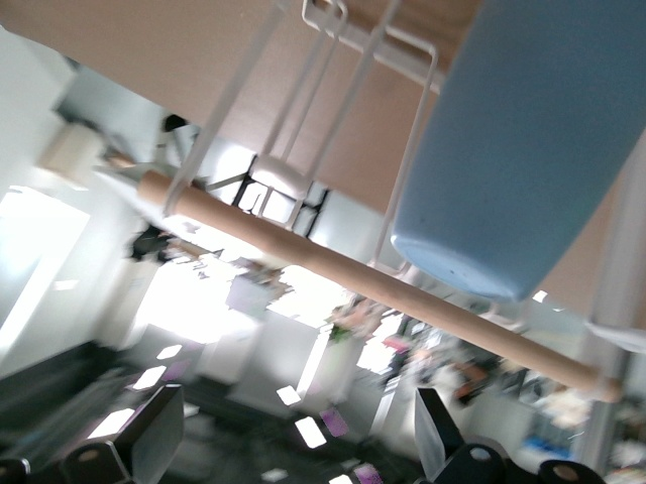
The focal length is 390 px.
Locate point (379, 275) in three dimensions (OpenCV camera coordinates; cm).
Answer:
(2.3, 1.3, 17.4)

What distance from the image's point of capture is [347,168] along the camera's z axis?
1.613 ft

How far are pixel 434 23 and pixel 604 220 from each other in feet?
0.865

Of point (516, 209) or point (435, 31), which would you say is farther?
point (435, 31)

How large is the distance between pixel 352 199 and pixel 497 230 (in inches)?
18.52

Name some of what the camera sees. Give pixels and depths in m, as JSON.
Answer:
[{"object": "blue cup", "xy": [530, 141], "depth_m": 0.127}]

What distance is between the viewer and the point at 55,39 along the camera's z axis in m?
0.467

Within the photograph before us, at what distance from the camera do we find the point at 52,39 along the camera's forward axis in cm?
47.0

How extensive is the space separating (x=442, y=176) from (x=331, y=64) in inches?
8.30

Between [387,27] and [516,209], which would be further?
[387,27]

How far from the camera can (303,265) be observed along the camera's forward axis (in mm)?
168

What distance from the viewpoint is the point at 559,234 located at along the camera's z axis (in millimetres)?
129

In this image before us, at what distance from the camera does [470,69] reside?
0.141 meters

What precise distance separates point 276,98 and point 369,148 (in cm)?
11.0

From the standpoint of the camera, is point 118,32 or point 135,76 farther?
point 135,76

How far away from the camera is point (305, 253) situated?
167mm

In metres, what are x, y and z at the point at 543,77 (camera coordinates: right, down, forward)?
(0.071, -0.055, 0.127)

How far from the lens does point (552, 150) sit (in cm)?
12.6
